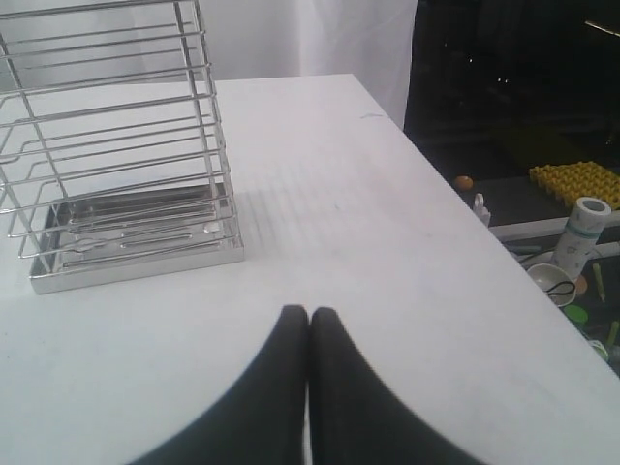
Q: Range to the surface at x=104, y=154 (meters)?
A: It's about 0.552 meters away.
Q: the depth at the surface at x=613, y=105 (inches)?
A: 96.4 inches, roughly.
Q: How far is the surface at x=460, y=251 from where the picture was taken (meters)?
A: Its depth is about 0.411 meters.
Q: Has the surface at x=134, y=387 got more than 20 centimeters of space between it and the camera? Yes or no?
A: Yes
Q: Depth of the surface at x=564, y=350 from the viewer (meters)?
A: 0.326 meters from the camera.
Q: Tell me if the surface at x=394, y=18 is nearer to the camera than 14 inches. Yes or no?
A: No
